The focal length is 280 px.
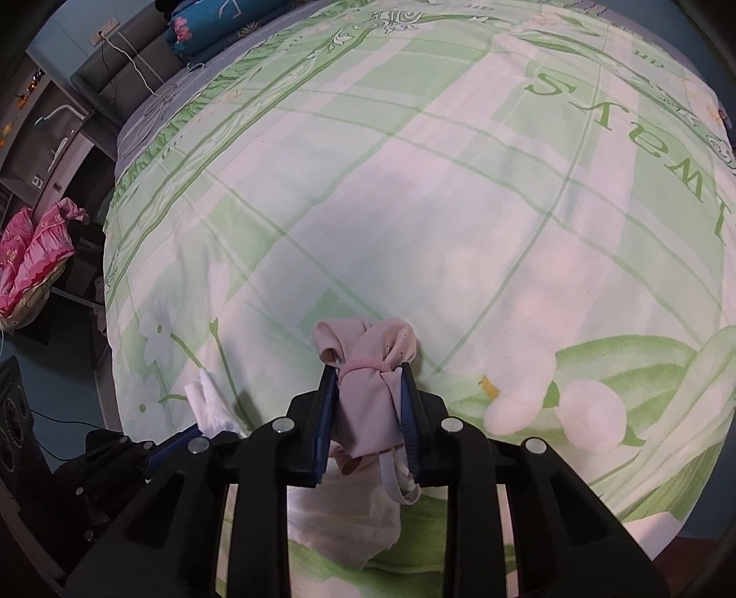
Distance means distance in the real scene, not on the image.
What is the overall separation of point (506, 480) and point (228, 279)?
22.2cm

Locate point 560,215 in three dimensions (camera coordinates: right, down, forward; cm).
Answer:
(13.0, -5.6, 15.1)

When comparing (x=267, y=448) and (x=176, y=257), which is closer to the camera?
(x=267, y=448)

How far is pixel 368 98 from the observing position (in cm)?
25.0

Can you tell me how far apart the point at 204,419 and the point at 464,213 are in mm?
205

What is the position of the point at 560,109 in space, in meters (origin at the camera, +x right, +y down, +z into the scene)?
(0.182, -0.178, 0.172)

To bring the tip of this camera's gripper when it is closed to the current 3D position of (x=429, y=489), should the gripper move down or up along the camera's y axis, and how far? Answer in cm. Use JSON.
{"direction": "down", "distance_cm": 6.3}

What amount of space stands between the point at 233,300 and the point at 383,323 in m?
0.131

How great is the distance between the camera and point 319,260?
7.45 inches

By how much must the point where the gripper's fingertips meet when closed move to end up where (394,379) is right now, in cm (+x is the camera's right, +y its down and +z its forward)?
(1.0, -0.5, -2.2)

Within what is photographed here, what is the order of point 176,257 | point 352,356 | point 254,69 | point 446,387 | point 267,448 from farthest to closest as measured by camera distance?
point 254,69 → point 176,257 → point 446,387 → point 352,356 → point 267,448

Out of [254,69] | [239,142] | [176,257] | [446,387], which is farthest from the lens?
[254,69]

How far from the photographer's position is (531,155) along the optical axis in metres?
0.171

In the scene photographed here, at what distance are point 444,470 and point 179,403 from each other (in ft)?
0.700

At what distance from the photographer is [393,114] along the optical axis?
0.745ft

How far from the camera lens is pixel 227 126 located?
1.103 ft

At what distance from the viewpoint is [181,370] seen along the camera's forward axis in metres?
0.193

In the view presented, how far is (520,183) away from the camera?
167 mm

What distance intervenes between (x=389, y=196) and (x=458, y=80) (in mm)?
178

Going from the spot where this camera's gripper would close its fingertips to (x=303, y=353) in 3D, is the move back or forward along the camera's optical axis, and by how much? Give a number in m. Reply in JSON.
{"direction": "forward", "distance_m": 0.039}

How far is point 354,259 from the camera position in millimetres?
183

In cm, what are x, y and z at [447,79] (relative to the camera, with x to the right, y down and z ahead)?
(8.6, -23.6, 22.6)

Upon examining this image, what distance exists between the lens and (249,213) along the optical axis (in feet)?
0.762

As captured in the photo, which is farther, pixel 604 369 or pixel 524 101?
pixel 524 101

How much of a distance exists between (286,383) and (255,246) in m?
0.113

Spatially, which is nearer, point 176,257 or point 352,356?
point 352,356

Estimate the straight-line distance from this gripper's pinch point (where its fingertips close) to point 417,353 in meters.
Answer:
0.035
